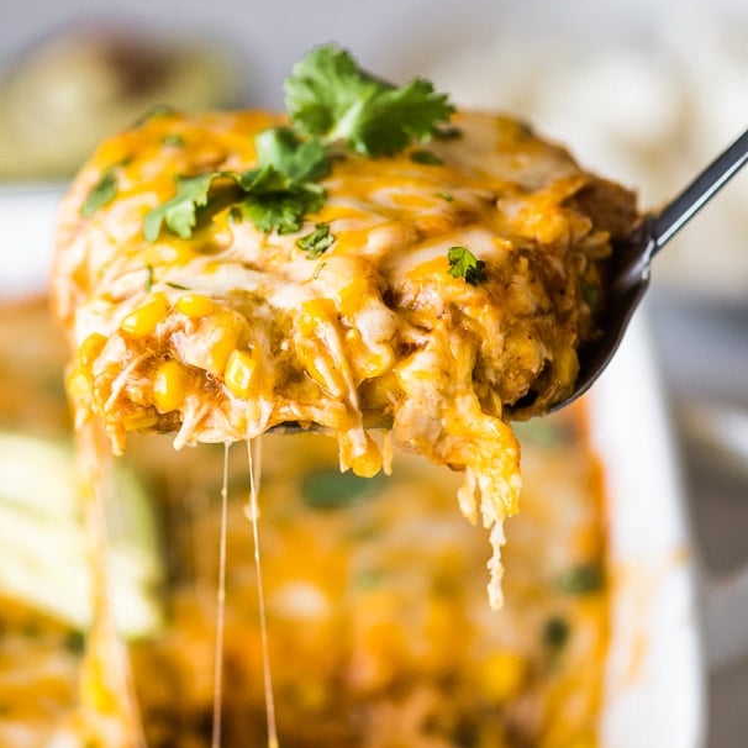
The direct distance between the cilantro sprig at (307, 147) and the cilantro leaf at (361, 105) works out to 1.5 cm.
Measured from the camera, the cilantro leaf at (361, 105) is 44.5 cm away.
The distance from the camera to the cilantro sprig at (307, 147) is 43.6 cm.
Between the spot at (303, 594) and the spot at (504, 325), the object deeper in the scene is the spot at (303, 594).
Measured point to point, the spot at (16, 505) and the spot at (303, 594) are 6.3 cm apart.
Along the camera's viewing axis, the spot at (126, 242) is 43.6 cm out.
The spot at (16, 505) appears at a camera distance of 54.5 cm.
